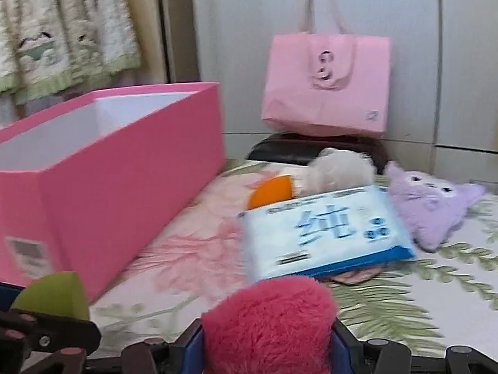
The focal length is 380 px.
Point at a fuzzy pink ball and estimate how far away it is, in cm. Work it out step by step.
Location: (268, 337)
Opposite edges: (204, 337), (330, 337)
Size in pixels = 330 - 204 = 126 px
Real size ≈ 4.4 cm
Distance = focal length × real size / size in pixels = 380 × 4.4 / 126 = 13.3 cm
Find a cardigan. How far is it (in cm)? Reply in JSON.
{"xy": [53, 20], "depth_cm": 83.5}
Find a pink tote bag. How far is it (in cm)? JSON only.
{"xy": [327, 84], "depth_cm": 87.1}
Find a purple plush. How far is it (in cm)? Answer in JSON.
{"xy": [431, 205], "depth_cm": 30.1}
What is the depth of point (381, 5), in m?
0.823
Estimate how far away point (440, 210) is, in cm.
30.1
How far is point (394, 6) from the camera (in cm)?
81.5
